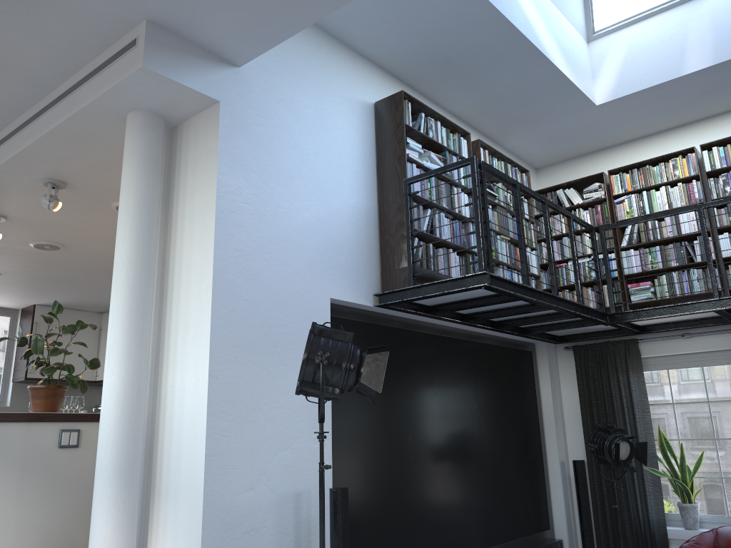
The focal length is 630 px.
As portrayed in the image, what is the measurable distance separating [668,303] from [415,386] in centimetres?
296

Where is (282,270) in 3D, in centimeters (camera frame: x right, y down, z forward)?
(-53, 14, 403)

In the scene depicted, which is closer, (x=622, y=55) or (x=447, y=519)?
(x=447, y=519)

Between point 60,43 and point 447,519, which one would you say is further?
point 447,519

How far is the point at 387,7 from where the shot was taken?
15.2ft

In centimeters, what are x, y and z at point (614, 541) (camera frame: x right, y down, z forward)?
(242, 284, 613)

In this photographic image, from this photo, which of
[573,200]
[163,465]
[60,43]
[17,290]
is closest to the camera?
[163,465]

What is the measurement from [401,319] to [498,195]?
1745 millimetres

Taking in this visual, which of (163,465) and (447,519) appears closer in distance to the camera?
(163,465)

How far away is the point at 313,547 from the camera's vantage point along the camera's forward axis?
3765 millimetres

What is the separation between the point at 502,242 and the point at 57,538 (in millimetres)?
4229

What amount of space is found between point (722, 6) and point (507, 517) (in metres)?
4.92

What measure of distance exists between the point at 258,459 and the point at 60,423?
1.72 m

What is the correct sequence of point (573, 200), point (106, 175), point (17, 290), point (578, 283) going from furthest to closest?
point (17, 290)
point (573, 200)
point (578, 283)
point (106, 175)

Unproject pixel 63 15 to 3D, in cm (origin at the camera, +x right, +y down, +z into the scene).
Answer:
(-170, -131, 356)

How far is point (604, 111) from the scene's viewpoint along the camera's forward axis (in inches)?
246

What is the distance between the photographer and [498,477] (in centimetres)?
574

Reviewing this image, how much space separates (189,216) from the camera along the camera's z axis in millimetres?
3879

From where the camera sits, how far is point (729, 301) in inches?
203

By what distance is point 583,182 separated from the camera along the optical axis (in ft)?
23.0

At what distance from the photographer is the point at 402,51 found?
17.0 ft

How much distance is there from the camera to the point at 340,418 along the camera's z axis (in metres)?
4.32

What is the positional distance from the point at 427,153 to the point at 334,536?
9.66ft
